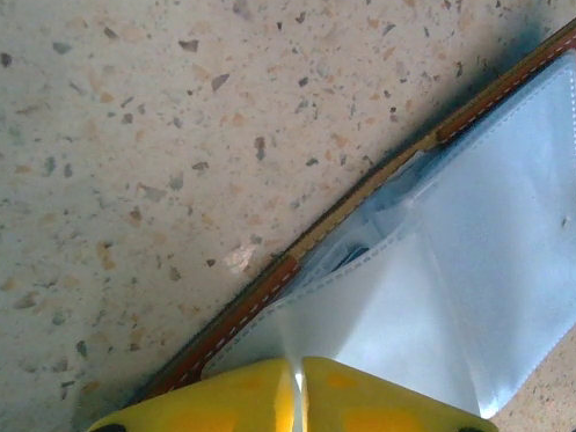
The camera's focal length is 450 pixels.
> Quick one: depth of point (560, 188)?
about 12.6 centimetres
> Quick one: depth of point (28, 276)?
about 6.6 centimetres
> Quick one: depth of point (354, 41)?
about 9.0 centimetres
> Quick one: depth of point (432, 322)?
about 11.0 centimetres
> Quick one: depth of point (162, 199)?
about 7.5 centimetres
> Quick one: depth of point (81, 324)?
about 7.3 centimetres
